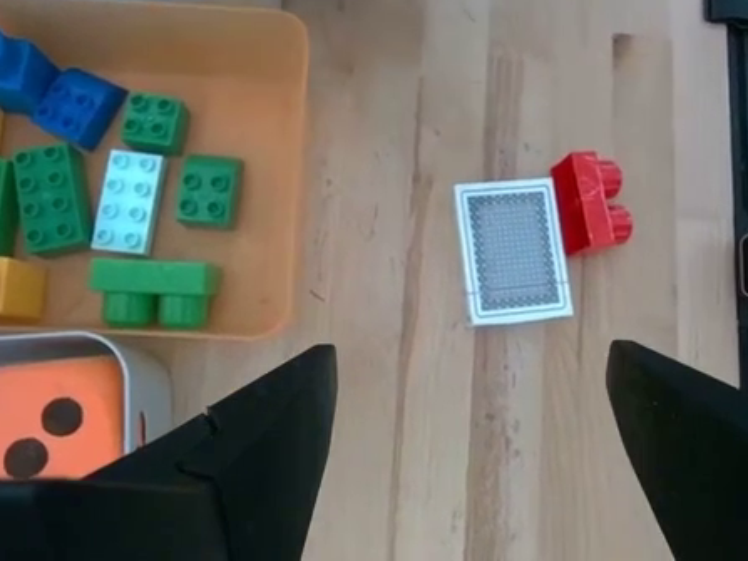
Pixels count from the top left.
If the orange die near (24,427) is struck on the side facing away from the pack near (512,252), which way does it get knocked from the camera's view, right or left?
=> right
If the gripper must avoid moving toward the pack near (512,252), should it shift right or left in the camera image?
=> left
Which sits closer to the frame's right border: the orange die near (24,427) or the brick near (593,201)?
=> the brick
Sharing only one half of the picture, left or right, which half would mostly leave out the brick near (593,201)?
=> left
